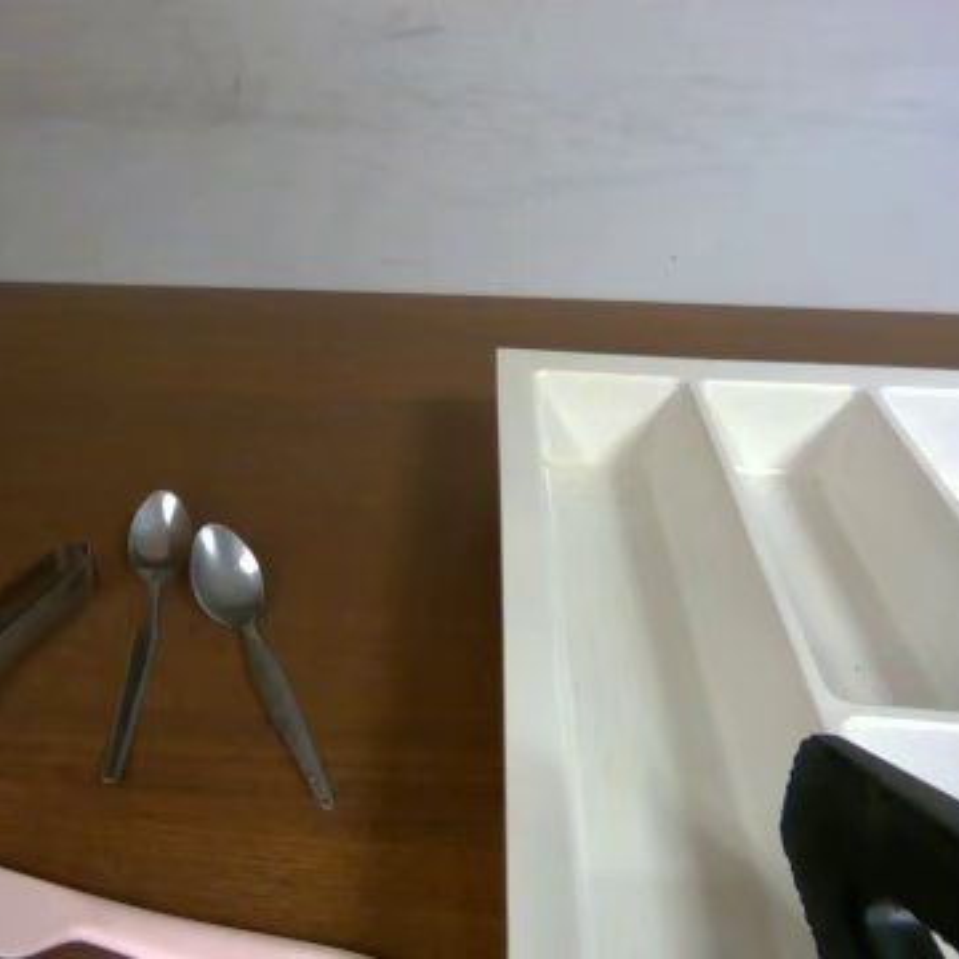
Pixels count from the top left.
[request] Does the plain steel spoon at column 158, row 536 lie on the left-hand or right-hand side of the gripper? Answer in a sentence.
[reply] Relative to the end effector, the plain steel spoon at column 158, row 536 falls on the left.
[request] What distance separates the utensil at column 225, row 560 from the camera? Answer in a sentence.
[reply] The distance from the camera to the utensil at column 225, row 560 is 347 mm.
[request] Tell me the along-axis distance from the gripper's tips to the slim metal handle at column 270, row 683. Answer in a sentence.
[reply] The axial distance from the jaws to the slim metal handle at column 270, row 683 is 185 mm.
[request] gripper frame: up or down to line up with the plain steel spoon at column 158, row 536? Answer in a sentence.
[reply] In the end effector's frame, pointing straight at the plain steel spoon at column 158, row 536 requires the gripper to move down.
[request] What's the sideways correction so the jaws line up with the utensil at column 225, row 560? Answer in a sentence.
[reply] Laterally, the utensil at column 225, row 560 lies away from the gripper tips by 64 mm to the left.
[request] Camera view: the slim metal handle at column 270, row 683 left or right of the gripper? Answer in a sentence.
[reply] In this image, the slim metal handle at column 270, row 683 sits on the gripper's left.
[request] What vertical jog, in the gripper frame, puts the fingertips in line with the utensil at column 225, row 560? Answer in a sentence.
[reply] For the arm to point straight at the utensil at column 225, row 560, its up/down shift in the end effector's frame is 109 mm down.
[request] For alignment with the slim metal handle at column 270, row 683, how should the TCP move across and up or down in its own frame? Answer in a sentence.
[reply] To center the slim metal handle at column 270, row 683 on the tool axis, the gripper moves 42 mm to the left and 137 mm down.
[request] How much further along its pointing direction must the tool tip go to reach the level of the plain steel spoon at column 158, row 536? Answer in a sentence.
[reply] The approach-axis offset between the TCP and the plain steel spoon at column 158, row 536 is 256 mm.
